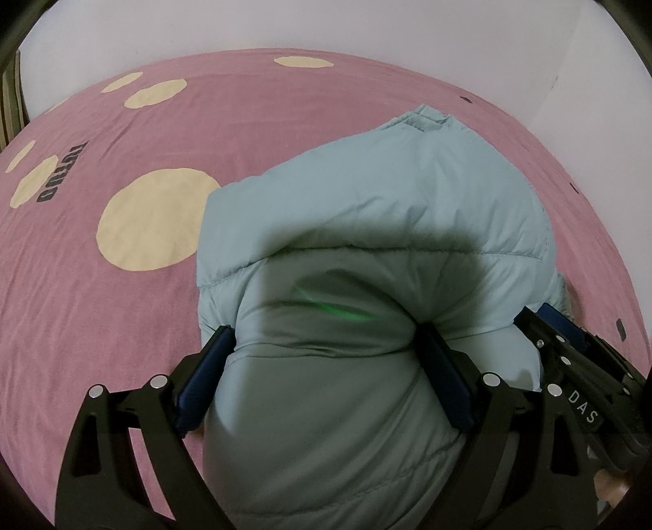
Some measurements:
1. Depth ordering question: pixel (244, 165) in front of pixel (149, 336) relative to the camera? Write 1 for yes and 0 for no.
0
2. Estimate how far from the lens pixel (283, 106) is. Measure in inches. Leave out the unit.
9.0
3. Say which is more distant from the camera: pixel (223, 149) or pixel (432, 317).
pixel (223, 149)
4. Camera distance of pixel (320, 355) in inches? Leave out the unit.
3.2
5. What's the depth of pixel (396, 259) in this frame in inches? Leave out the unit.
3.3
